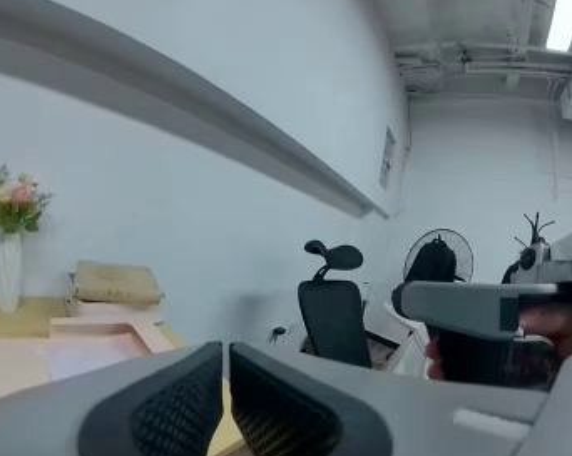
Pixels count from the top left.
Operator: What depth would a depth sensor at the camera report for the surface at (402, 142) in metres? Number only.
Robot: 2.81
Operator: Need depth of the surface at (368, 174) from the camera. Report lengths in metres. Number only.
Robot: 2.01
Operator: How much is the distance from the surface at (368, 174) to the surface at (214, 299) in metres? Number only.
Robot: 1.54
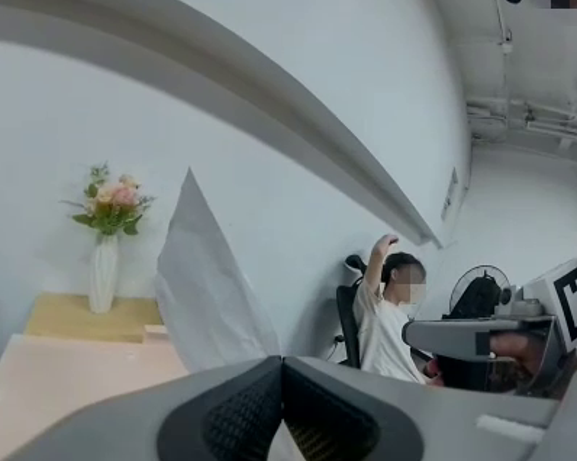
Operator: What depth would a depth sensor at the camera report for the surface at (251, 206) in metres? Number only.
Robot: 0.76
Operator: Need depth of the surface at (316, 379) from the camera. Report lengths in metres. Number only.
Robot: 0.08
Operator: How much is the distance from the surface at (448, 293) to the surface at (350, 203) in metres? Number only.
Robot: 2.27
